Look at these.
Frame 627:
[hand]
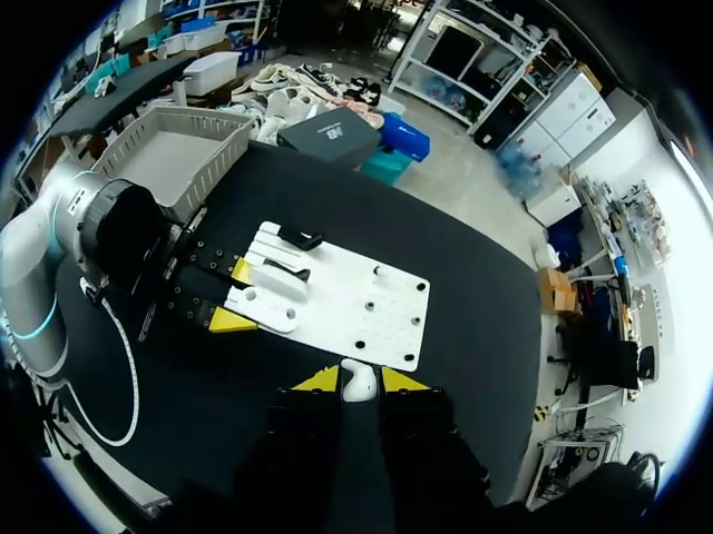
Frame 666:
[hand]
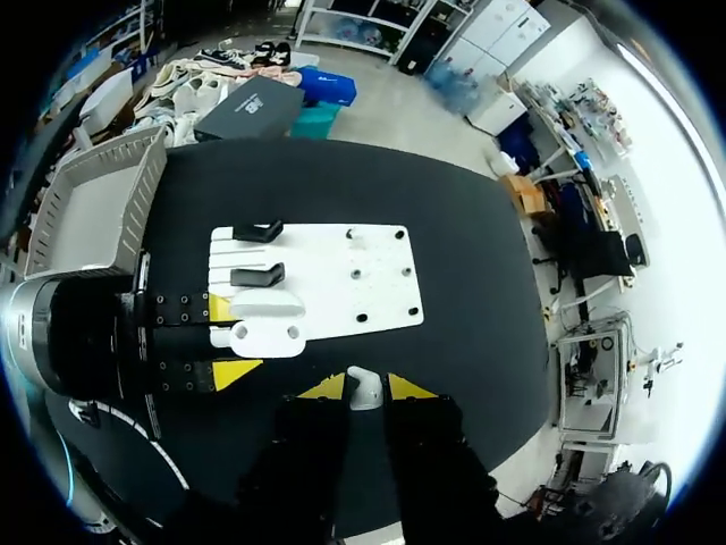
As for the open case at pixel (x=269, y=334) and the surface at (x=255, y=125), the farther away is the surface at (x=255, y=125).
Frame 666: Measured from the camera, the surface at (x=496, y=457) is 14 in away.
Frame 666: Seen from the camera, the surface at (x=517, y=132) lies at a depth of 76 in.
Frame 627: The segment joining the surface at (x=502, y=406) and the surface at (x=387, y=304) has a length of 13 in.
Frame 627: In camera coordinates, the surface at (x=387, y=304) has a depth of 14 in.
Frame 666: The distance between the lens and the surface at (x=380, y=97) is 66 in.
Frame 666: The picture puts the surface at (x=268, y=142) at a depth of 14 in.
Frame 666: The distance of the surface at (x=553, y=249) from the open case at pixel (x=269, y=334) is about 105 in.
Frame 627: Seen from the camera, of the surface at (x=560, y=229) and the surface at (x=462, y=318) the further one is the surface at (x=560, y=229).
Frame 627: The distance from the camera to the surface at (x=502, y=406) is 15 in.
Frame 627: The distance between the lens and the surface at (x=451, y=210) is 66 in.
